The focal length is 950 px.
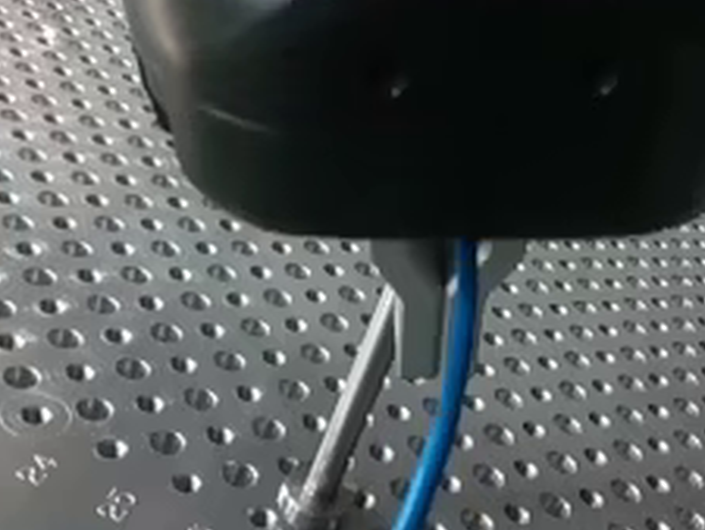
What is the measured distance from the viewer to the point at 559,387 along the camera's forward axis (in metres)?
0.311

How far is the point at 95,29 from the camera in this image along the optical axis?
445mm

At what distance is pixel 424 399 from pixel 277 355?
1.81 inches

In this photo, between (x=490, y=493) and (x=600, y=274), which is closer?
(x=490, y=493)

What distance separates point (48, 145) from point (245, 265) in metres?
0.088

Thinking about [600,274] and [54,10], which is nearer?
[600,274]

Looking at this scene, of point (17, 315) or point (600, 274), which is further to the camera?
point (600, 274)

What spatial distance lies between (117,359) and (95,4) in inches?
10.59

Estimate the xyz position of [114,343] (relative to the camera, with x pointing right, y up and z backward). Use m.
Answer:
(-0.065, -0.022, -0.261)

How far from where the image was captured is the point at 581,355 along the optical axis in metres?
0.333

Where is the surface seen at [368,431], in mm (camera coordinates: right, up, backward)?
(4, -46, -263)

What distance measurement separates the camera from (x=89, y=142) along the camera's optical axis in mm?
353

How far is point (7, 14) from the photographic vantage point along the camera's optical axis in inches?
16.83

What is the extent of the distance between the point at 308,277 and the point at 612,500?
121 millimetres

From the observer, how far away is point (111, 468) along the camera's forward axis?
22.3 centimetres

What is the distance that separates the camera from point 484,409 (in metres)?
0.288

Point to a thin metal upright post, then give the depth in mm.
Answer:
(346, 418), 213 mm

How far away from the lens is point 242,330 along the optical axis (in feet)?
0.938
